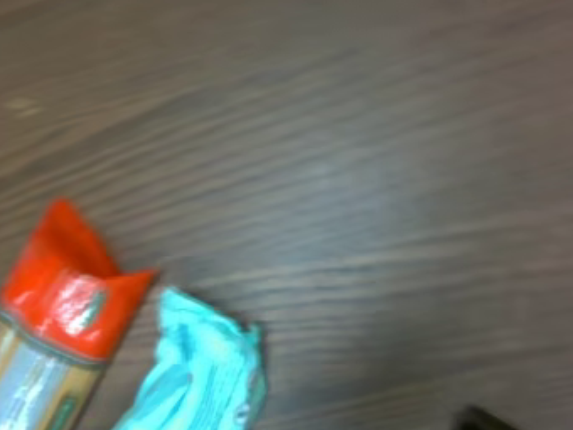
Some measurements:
How far is the spot at pixel (198, 56) from where the picture was taken (centimetres)? Use a full sentence.
=> From where the picture was taken, the spot at pixel (198, 56) is about 35.3 cm away.
How far is the spot at pixel (182, 22) from me, looking through this camera (centimetres)? Use a full sentence.
=> The camera sees the spot at pixel (182, 22) at a depth of 35.7 cm.
how far is it the spot at pixel (24, 182) to the spot at pixel (209, 115)
Measure in centimetres. Use a full sentence.
=> The direct distance between the spot at pixel (24, 182) and the spot at pixel (209, 115) works out to 13.5 cm.
Estimate depth: the spot at pixel (150, 344). Measure in centimetres. Use a full sentence.
=> The spot at pixel (150, 344) has a depth from the camera of 32.8 cm.
